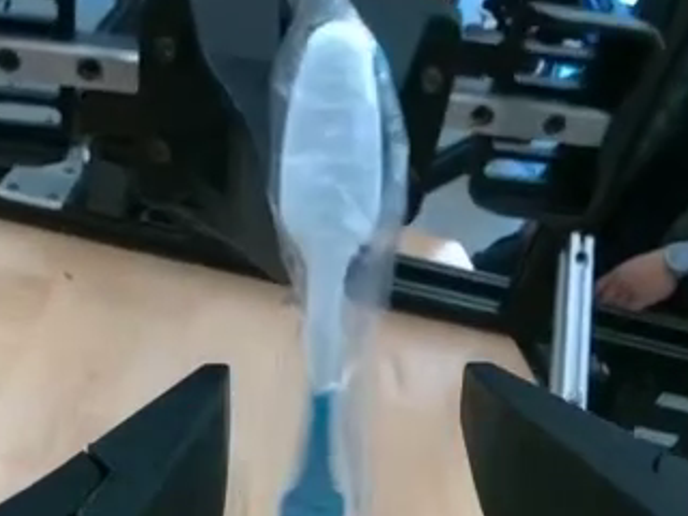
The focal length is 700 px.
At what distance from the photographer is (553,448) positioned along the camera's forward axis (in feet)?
0.260

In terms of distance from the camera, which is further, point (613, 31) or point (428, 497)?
point (428, 497)

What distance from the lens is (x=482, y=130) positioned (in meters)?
0.189

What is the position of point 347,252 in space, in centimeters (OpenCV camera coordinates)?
(0.0, -0.1, 9.2)

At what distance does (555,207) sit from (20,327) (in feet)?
1.106

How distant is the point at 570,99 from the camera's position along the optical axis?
0.634 feet

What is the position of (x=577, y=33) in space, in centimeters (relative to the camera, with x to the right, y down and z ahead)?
(6.0, -5.9, 18.8)

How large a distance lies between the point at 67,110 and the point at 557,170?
139 mm

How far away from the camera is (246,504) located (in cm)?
35.3

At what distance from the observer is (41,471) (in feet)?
1.070

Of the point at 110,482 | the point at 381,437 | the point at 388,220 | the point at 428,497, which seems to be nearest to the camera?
the point at 110,482

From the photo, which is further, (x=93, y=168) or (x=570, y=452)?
(x=93, y=168)

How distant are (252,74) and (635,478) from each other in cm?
10.5

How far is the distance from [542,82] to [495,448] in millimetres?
129

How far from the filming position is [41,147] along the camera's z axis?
0.183 metres

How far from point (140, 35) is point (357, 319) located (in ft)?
0.309

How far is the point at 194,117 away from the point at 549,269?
18.56 inches

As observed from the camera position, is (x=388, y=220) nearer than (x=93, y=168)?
Yes

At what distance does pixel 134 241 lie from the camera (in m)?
0.534

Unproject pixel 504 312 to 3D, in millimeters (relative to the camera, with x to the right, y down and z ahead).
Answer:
(134, 47, 609)

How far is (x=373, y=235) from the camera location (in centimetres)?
9.2

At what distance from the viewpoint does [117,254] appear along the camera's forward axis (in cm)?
52.5

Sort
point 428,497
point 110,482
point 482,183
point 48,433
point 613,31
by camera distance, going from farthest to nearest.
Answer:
point 428,497
point 48,433
point 482,183
point 613,31
point 110,482
